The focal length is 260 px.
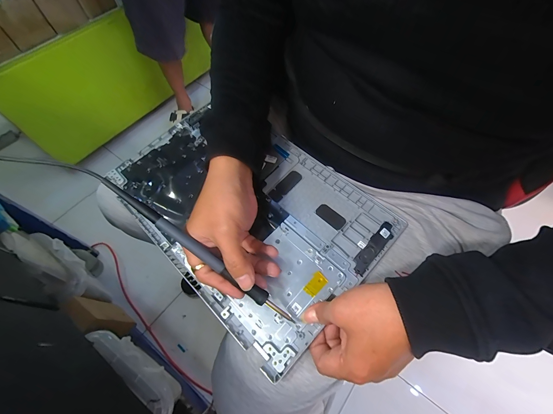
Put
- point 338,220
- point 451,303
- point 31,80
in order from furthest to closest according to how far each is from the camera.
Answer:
point 31,80, point 338,220, point 451,303

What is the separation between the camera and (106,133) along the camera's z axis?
3.691ft

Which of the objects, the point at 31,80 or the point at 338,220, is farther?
the point at 31,80

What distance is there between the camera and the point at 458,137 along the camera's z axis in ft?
0.90

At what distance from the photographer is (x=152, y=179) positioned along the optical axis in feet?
1.25

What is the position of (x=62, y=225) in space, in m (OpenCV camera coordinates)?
(-0.821, 0.069, 1.001)

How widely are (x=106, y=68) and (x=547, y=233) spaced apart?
4.446 feet

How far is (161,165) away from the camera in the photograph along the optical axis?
391 millimetres

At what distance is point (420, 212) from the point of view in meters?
0.33

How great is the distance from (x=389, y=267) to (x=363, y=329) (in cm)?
11.2

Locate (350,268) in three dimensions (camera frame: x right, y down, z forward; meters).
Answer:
(0.087, 0.072, 0.306)

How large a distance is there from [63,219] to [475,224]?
1266 mm

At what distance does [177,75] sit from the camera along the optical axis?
105.3cm

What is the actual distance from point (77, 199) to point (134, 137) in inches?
14.62

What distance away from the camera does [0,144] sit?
112.2cm

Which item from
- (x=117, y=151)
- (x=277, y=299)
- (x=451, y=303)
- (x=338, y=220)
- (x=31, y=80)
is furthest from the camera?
(x=117, y=151)

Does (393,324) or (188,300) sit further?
(188,300)

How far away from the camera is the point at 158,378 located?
0.51 meters

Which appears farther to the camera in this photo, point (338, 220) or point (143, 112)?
point (143, 112)

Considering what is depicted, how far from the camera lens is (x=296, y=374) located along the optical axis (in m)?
0.28

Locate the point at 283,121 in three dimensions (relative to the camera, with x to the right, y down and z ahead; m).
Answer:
(0.011, -0.141, 0.428)

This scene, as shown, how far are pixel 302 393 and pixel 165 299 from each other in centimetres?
71.8

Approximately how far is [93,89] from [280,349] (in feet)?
3.97
